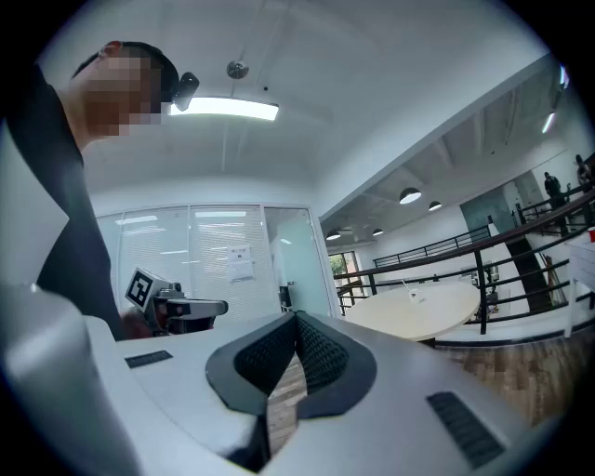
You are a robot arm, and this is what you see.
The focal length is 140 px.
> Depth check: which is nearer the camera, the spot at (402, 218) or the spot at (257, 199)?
It's the spot at (257, 199).
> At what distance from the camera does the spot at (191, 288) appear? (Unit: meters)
The depth is 1.48 metres.
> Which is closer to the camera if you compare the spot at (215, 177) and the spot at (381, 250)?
The spot at (215, 177), I think.
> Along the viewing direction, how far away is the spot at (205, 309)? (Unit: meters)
It's roughly 0.21 metres from the lens.
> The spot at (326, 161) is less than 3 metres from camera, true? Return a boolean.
True
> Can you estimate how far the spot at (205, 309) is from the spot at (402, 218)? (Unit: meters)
Looks like 7.92 metres.
